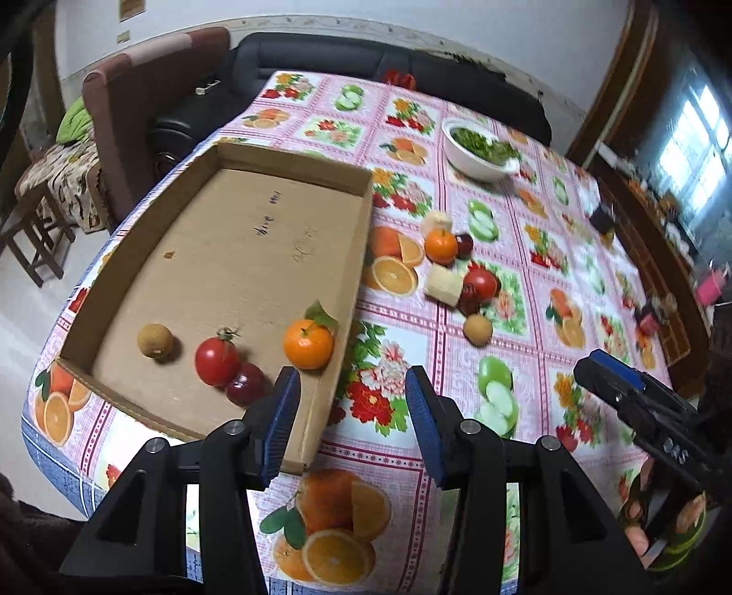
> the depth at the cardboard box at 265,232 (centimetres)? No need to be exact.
About 26 centimetres from the camera.
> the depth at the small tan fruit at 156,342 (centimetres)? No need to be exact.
About 16 centimetres from the camera.
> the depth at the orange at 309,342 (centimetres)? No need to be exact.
About 18 centimetres from the camera.
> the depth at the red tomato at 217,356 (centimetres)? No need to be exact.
About 16 centimetres from the camera.
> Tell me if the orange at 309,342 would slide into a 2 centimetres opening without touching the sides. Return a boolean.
false
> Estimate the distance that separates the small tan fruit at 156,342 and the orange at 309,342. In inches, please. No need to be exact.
Looks like 4 inches.
